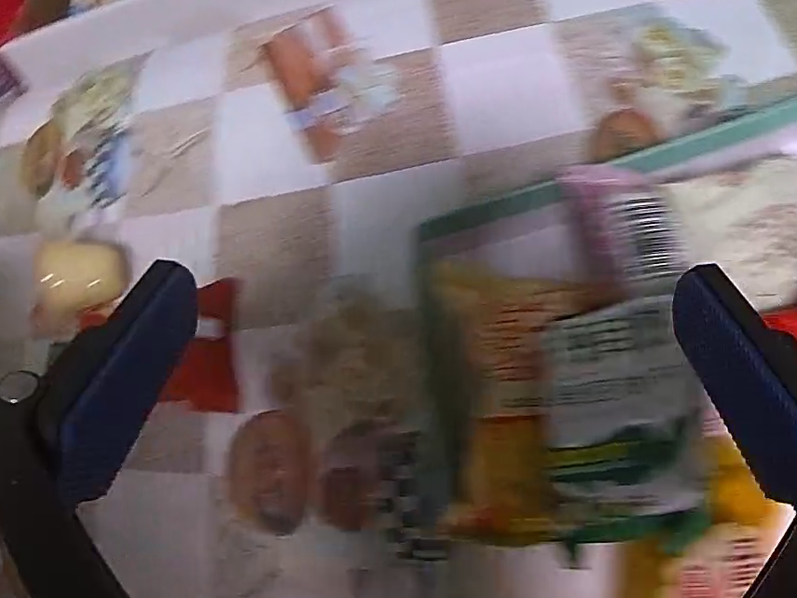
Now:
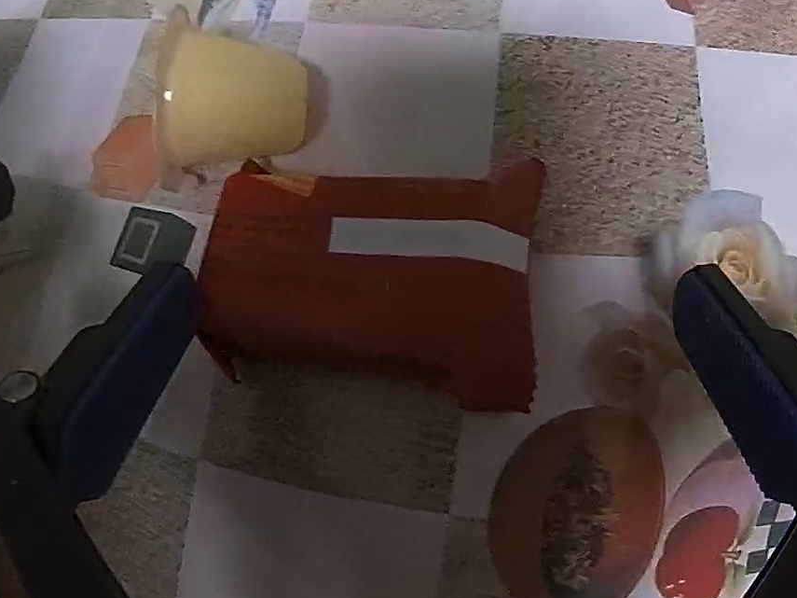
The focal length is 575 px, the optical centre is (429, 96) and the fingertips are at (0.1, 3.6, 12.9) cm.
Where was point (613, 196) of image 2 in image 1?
[278, 290]
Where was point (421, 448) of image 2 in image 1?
[190, 440]
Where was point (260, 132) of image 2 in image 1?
[98, 288]
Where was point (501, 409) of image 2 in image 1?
[224, 414]
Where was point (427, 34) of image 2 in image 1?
[179, 215]
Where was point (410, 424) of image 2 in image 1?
[184, 428]
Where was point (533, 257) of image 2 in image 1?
[234, 331]
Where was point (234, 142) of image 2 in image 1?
[86, 296]
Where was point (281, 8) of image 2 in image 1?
[108, 214]
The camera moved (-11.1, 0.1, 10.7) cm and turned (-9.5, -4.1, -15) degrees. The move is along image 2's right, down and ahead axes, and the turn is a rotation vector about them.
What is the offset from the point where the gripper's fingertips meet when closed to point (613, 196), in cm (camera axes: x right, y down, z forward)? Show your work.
Same point in image 1: (278, 290)
Lens distortion: too large to triangulate
Estimated depth ~ 14.0 cm
Right of the camera ~ 4.7 cm
Down from the camera ~ 2.5 cm
Offset = (right, down, depth) - fingertips = (4.7, 2.5, 14.0) - (0.1, 3.6, 12.9) = (4.6, -1.1, 1.1) cm
If I closed now, would that point be between the fingertips? maybe
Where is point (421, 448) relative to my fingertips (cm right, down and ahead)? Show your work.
Same point in image 1: (190, 440)
Lens distortion: too large to triangulate
Estimated depth ~ 11.1 cm
Right of the camera ~ -0.2 cm
Down from the camera ~ 7.8 cm
Offset = (right, down, depth) - fingertips = (-0.2, 7.8, 11.1) - (0.1, 3.6, 12.9) = (-0.3, 4.2, -1.8) cm
If I closed now, would that point be between the fingertips? no
